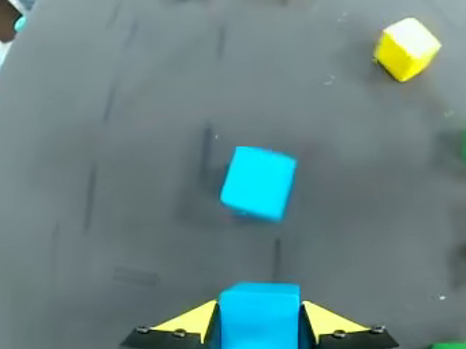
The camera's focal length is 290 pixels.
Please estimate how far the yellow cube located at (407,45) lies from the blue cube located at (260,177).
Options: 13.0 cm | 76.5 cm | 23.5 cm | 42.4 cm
13.0 cm
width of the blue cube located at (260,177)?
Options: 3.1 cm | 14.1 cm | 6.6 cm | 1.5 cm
3.1 cm
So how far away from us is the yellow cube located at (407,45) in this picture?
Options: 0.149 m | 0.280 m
0.149 m
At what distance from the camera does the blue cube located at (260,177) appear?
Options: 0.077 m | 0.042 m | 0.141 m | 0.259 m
0.141 m
